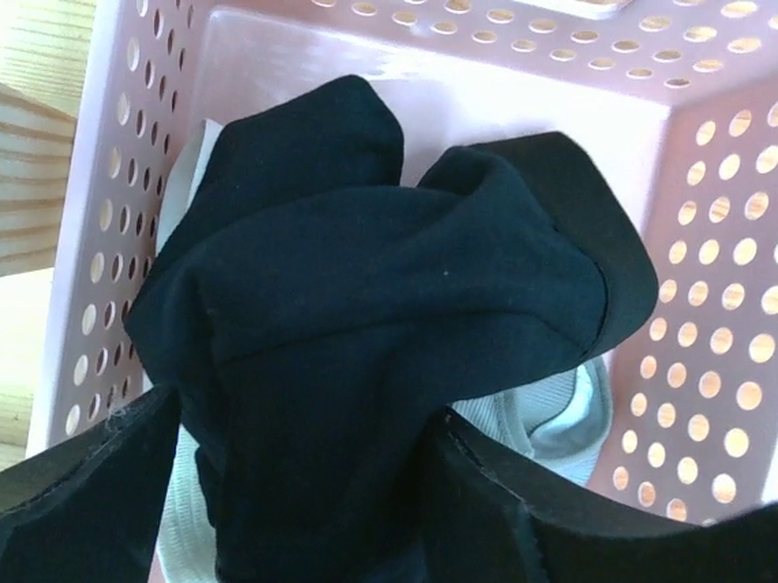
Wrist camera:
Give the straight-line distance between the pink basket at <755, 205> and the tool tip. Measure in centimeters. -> 16.4 cm
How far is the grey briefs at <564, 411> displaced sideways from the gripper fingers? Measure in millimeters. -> right: 105 mm
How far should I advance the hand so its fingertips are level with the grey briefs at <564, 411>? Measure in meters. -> 0.043 m
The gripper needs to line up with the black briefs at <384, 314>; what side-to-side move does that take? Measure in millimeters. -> right: 20 mm
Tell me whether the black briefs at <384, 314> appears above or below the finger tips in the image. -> above
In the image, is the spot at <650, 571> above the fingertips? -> no
